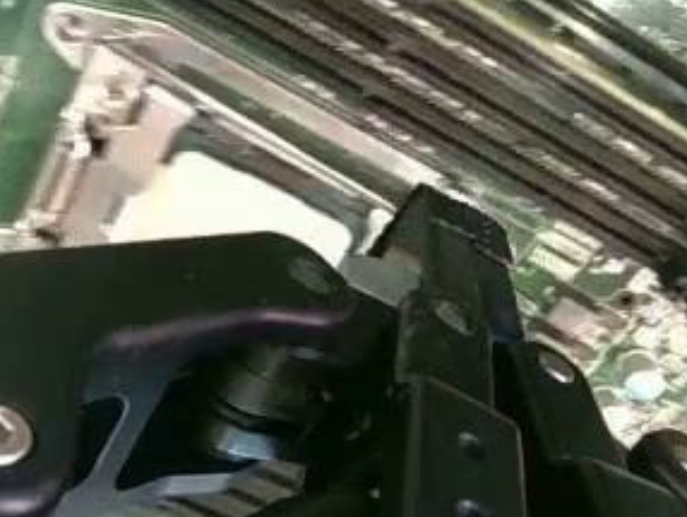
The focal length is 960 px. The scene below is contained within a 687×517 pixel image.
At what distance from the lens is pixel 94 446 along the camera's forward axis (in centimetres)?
9.6

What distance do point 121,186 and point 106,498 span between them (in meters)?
0.10

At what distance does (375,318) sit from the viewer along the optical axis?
12.2 cm

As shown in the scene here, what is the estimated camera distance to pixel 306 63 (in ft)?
0.59

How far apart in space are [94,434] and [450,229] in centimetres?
7.3

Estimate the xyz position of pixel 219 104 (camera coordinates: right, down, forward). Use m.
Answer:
(-0.024, -0.029, 0.186)

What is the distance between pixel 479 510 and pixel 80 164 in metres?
0.13

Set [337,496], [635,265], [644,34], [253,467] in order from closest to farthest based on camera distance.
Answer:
[337,496], [253,467], [644,34], [635,265]

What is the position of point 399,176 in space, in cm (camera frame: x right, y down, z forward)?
(1.1, -1.6, 19.2)

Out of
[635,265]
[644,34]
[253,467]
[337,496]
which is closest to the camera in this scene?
[337,496]

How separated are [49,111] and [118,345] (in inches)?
4.61

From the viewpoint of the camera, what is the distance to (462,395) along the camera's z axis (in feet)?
0.34

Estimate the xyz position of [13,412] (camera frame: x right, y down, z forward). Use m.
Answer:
(-0.026, 0.012, 0.076)

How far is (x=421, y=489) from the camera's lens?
0.08 metres

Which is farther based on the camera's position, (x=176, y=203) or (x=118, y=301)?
(x=176, y=203)

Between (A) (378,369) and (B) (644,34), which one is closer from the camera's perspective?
(A) (378,369)

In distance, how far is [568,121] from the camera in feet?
0.60

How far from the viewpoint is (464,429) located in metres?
0.10

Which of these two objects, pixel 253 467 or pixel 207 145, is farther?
pixel 207 145

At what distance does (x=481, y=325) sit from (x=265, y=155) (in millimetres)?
78

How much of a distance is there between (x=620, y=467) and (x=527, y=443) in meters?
0.01

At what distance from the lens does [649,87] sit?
179 millimetres

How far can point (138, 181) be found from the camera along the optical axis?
193 millimetres
